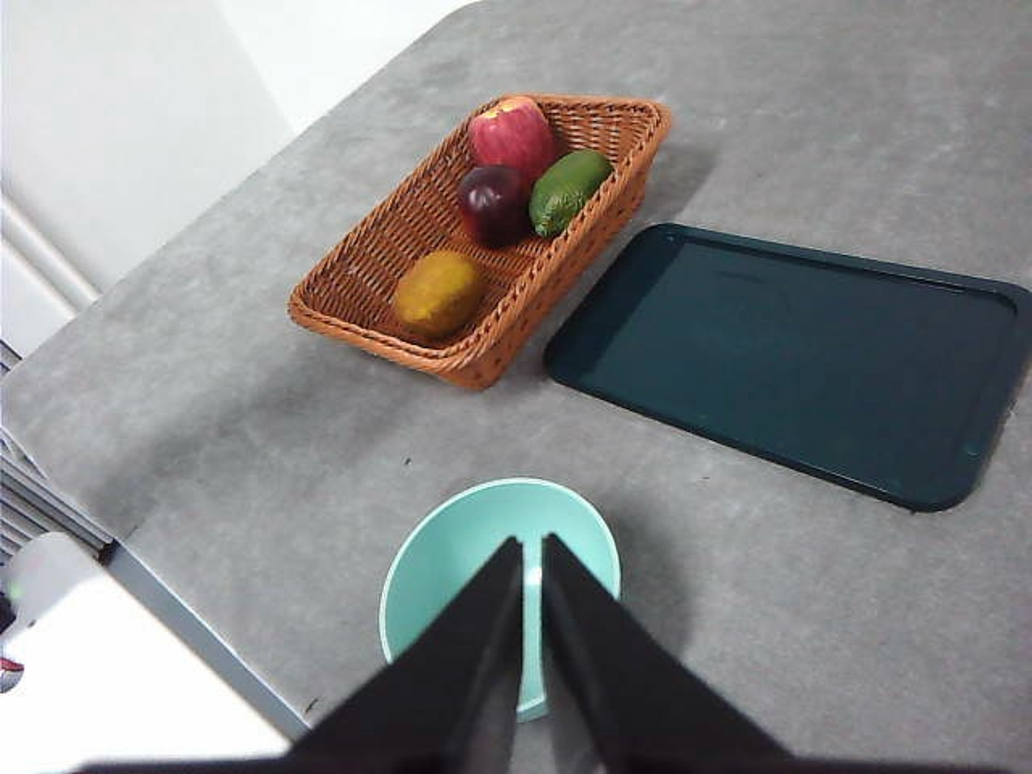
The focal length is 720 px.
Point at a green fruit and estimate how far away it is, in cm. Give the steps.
Position in the image: (566, 191)
Endpoints: (532, 228), (594, 152)
Span in the image = √((594 − 532)² + (228 − 152)²) = 98 px
Physical span ≈ 7.5 cm
Distance from the camera = focal length × physical span / span in the image = 720 × 7.5 / 98 = 55.1 cm
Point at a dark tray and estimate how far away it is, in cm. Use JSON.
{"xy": [789, 360], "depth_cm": 44.2}
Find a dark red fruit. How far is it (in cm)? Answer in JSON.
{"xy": [492, 200], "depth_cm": 55.2}
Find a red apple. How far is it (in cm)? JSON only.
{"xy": [511, 136], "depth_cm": 58.2}
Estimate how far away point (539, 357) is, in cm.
51.2
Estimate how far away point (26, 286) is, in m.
1.274
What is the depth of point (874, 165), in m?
0.538
